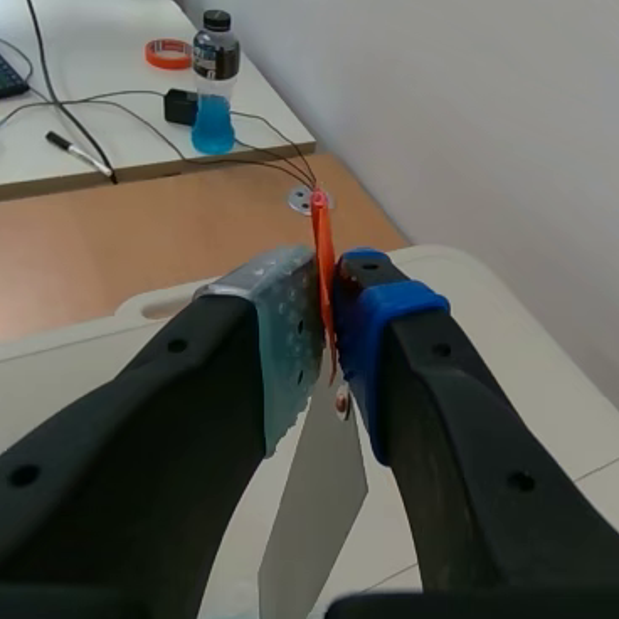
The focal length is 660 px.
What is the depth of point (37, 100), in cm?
106.2
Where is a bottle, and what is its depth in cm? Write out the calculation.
Pixel: (217, 51)
Opposite edges: (215, 154), (217, 11)
Apparent span = √((217 − 215)² + (154 − 11)²) = 143 px
Physical span ≈ 22.2 cm
Depth = focal length × physical span ÷ apparent span = 660 × 22.2 ÷ 143 = 102.5 cm
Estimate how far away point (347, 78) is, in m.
1.061
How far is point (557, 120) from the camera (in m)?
0.726
